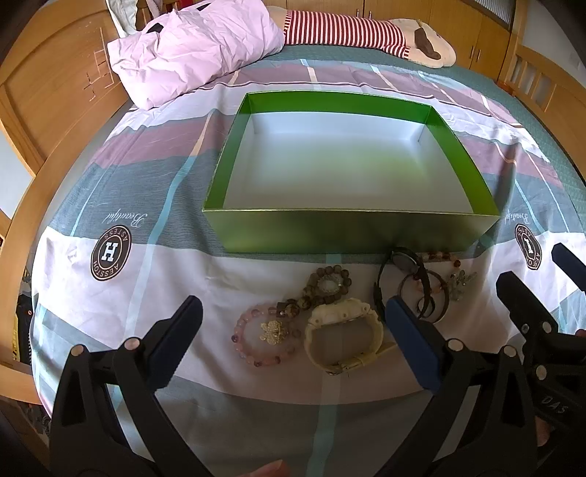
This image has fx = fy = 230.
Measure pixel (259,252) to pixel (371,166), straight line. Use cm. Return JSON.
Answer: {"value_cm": 18.5}
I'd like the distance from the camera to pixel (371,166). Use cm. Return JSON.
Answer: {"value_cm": 27.8}
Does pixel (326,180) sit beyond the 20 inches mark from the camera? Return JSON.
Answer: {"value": false}
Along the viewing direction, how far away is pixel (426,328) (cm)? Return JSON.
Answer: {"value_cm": 7.5}
